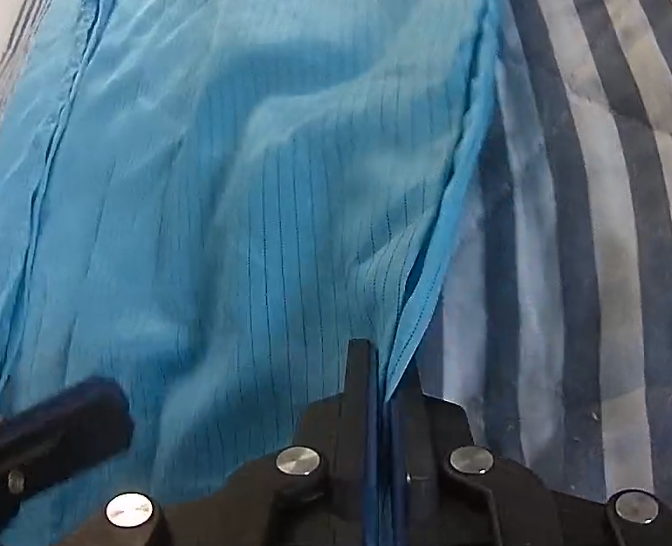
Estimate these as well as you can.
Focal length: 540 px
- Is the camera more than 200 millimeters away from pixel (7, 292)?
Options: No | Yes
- Yes
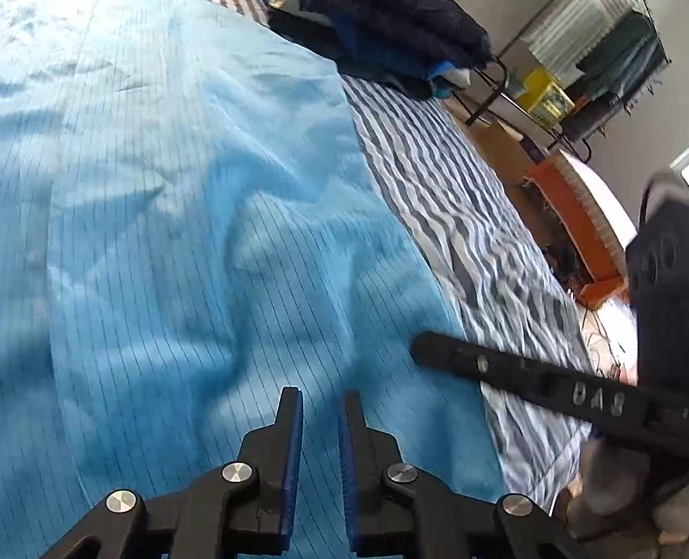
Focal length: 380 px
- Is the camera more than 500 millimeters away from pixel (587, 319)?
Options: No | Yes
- Yes
